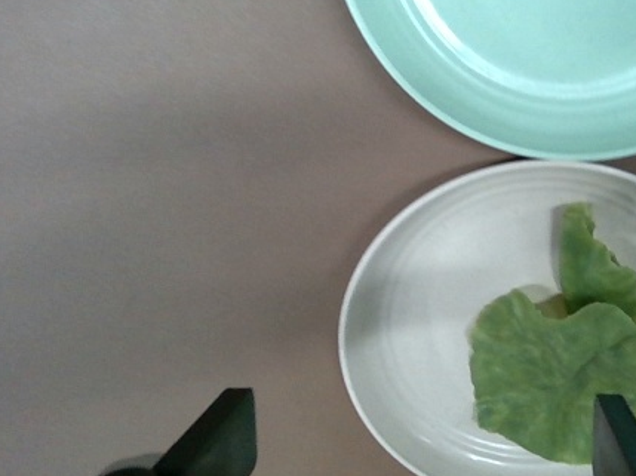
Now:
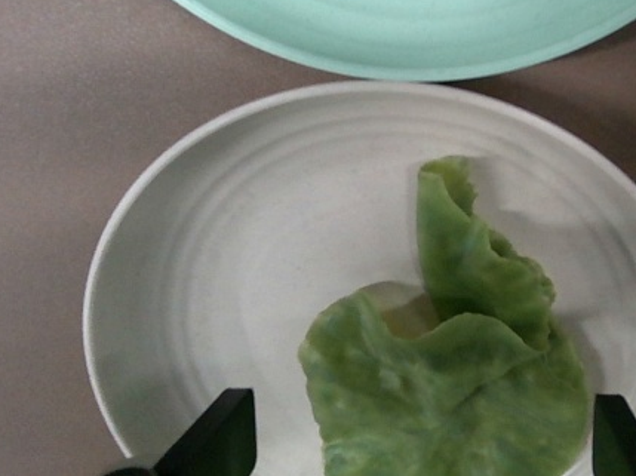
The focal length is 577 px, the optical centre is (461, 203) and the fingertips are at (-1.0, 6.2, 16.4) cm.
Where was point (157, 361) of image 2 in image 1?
[370, 341]
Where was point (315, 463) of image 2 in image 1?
[467, 415]
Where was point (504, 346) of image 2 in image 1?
[618, 324]
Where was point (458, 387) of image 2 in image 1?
[583, 354]
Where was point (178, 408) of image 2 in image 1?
[380, 374]
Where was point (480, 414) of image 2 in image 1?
[589, 376]
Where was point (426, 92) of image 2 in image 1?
[573, 166]
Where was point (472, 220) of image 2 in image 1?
[595, 242]
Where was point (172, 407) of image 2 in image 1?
[376, 373]
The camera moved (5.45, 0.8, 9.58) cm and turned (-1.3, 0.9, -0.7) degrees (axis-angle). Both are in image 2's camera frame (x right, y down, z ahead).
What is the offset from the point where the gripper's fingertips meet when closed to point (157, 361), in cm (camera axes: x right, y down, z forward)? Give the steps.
Same point in image 1: (370, 341)
Lens distortion: small
With the camera's turn undone = (370, 341) rotated by (1.3, -0.9, 0.7) degrees = (360, 326)
Disparity in x = 360 - 157 = 203 px
Pixels from centre = 360 - 461 = -101 px
Depth = (focal length × move right - pixels from centre × move ahead) / disparity = (577 × 5.45 - (-101) × 9.58) / 203 = (3144.65 - (-967.58)) / 203 = 4112.23 / 203 = 20.3 cm
Right of the camera = (x - centre x) × depth / focal length = (157 - 461) × 20.3 / 577 = -10.7 cm
Down from the camera = (y - centre y) × depth / focal length = (361 - 203) × 20.3 / 577 = 5.6 cm
Offset = (right, down, depth) - fingertips = (-10.7, 5.6, 20.3) - (-1.0, 6.2, 16.4) = (-9.7, -0.6, 3.9) cm
If I closed now, would that point be between the fingertips? no
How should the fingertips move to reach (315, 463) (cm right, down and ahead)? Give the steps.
Same point in image 1: (467, 415)
Lens distortion: small
With the camera's turn undone = (467, 415) rotated by (1.3, -0.9, 0.7) degrees = (455, 400)
Disparity in x = 455 - 315 = 140 px
Pixels from centre = 455 - 461 = -6 px
Depth = (focal length × move right - pixels from centre × move ahead) / disparity = (577 × 5.45 - (-6) × 9.58) / 140 = (3144.65 - (-57.48)) / 140 = 3202.13 / 140 = 22.9 cm
Right of the camera = (x - centre x) × depth / focal length = (315 - 461) × 22.9 / 577 = -5.8 cm
Down from the camera = (y - centre y) × depth / focal length = (463 - 203) × 22.9 / 577 = 10.3 cm
Offset = (right, down, depth) - fingertips = (-5.8, 10.3, 22.9) - (-1.0, 6.2, 16.4) = (-4.8, 4.1, 6.5) cm
If I closed now, would that point be between the fingertips? no
